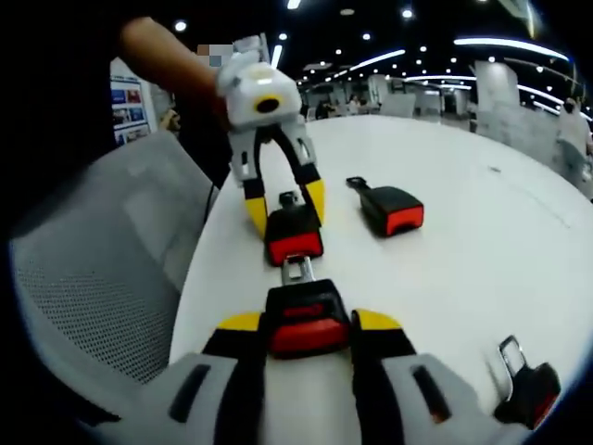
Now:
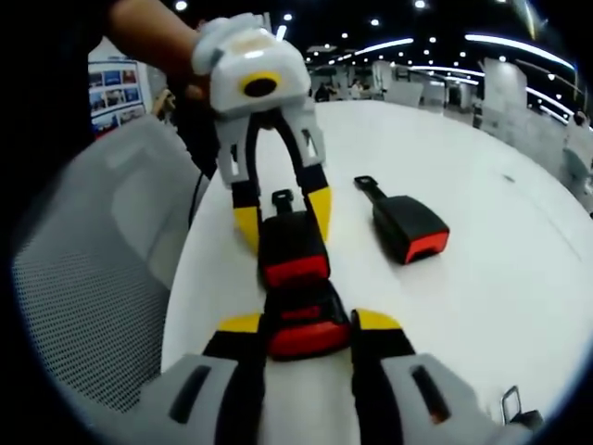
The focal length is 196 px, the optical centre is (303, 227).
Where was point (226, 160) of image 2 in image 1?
[238, 163]
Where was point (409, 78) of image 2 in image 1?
[404, 90]
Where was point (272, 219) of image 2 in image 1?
[278, 211]
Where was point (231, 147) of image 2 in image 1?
[242, 153]
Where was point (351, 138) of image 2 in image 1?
[346, 149]
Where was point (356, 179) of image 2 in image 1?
[347, 179]
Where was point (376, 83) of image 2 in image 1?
[373, 98]
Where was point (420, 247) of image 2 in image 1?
[398, 220]
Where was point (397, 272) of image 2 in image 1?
[382, 243]
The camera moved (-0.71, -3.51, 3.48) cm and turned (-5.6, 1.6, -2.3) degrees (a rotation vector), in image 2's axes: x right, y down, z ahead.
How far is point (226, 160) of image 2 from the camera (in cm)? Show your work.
In image 1: (238, 163)
Lens distortion: too large to triangulate
Depth ≈ 15.4 cm
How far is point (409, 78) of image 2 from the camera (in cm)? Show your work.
In image 1: (404, 90)
Lens distortion: too large to triangulate
Depth ≈ 352.3 cm
